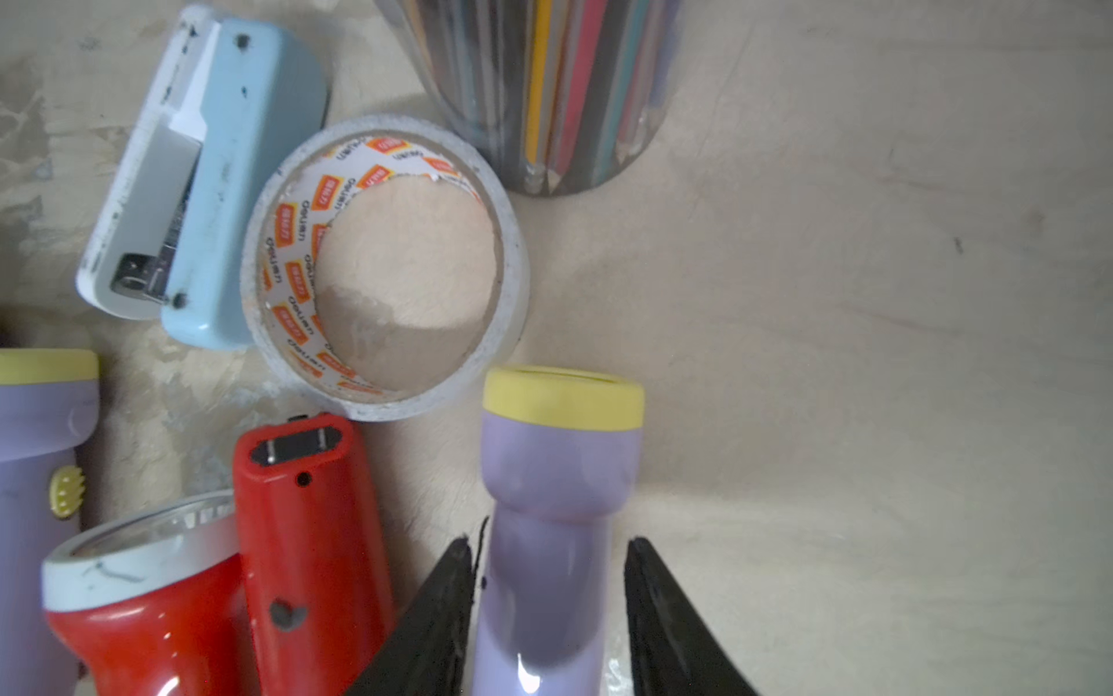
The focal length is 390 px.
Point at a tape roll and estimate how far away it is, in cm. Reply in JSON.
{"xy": [365, 151], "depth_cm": 13.2}
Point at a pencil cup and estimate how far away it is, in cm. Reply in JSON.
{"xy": [546, 78], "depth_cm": 9.2}
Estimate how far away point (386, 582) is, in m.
0.12
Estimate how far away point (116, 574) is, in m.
0.10
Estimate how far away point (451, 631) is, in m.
0.08
